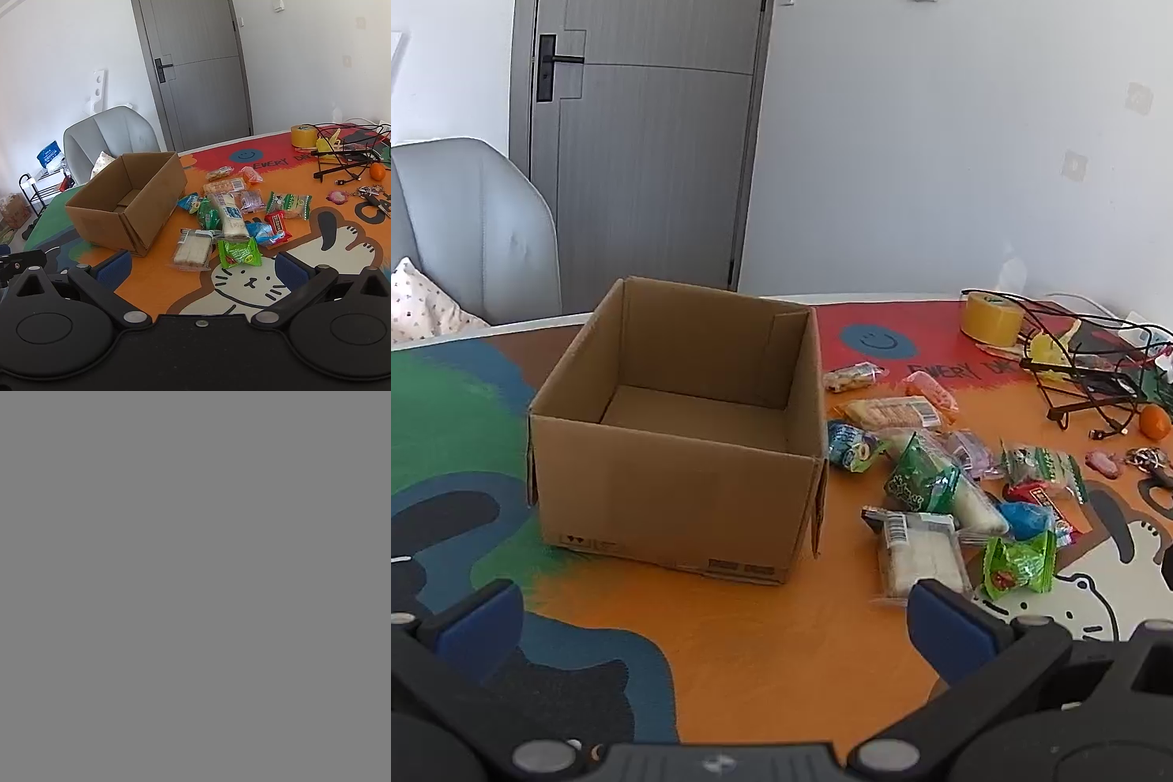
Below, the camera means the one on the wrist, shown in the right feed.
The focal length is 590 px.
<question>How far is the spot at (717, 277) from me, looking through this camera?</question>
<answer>The spot at (717, 277) has a depth from the camera of 7.5 feet.</answer>
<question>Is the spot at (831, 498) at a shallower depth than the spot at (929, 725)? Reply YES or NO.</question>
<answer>NO</answer>
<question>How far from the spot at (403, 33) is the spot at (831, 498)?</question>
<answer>From the spot at (831, 498) to the spot at (403, 33) it is 6.1 feet.</answer>
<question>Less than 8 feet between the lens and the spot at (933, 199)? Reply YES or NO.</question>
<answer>YES</answer>
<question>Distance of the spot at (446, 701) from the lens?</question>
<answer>The spot at (446, 701) is at a depth of 0.2 feet.</answer>
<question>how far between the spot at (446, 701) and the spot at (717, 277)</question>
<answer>A string stretched from the spot at (446, 701) to the spot at (717, 277) would measure 7.5 feet.</answer>
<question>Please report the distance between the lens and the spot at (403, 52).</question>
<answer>The spot at (403, 52) appears at a camera distance of 4.2 feet.</answer>
